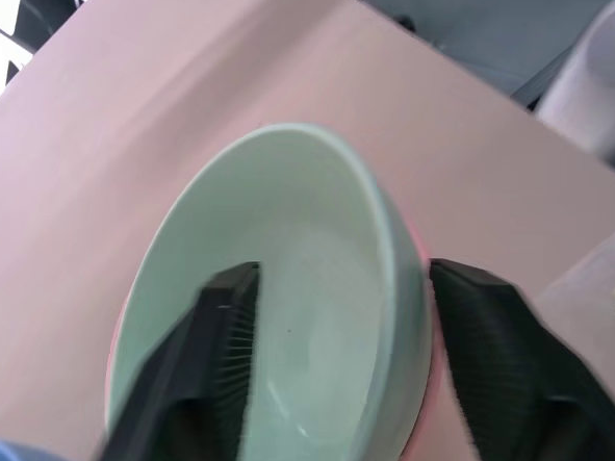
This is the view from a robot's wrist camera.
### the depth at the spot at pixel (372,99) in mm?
229

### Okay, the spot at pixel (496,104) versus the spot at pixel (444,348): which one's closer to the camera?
spot at pixel (444,348)

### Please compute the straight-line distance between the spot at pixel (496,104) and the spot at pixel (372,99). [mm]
67

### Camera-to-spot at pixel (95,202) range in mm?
331

